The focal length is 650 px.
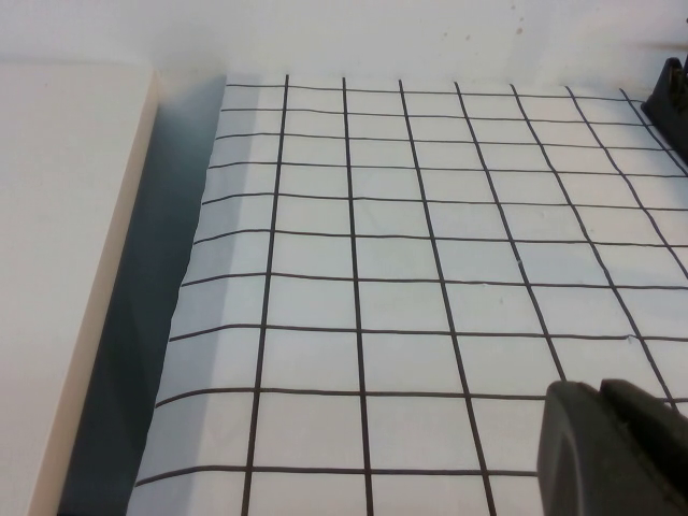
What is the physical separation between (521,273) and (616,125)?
0.253m

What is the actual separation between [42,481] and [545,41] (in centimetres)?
54.5

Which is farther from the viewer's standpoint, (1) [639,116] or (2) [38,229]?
(1) [639,116]

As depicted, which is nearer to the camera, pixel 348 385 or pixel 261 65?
pixel 348 385

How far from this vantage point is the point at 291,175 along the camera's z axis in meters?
0.494

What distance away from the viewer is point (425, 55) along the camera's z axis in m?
0.608

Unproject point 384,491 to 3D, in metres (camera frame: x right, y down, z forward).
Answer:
(0.018, 0.111, 0.319)

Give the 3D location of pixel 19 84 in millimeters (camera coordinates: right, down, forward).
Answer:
(-268, -148, 542)

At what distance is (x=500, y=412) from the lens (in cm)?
36.0

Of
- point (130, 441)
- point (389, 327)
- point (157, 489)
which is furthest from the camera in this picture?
point (130, 441)

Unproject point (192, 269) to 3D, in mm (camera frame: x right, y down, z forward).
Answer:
(-99, 3, 422)

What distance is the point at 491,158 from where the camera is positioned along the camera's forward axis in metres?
0.546

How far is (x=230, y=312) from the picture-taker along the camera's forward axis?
389 mm

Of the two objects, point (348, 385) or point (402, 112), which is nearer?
point (348, 385)

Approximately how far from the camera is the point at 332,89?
602 millimetres

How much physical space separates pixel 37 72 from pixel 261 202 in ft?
0.826

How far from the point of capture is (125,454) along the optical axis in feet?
1.814

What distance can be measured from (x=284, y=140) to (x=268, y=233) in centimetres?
11.9

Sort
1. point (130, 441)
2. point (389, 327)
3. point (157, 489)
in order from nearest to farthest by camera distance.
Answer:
point (157, 489)
point (389, 327)
point (130, 441)

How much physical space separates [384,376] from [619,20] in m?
0.440

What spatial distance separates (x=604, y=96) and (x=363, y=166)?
29.1 centimetres

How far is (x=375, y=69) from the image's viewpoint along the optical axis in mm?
611

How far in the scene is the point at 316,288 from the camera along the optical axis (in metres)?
0.411
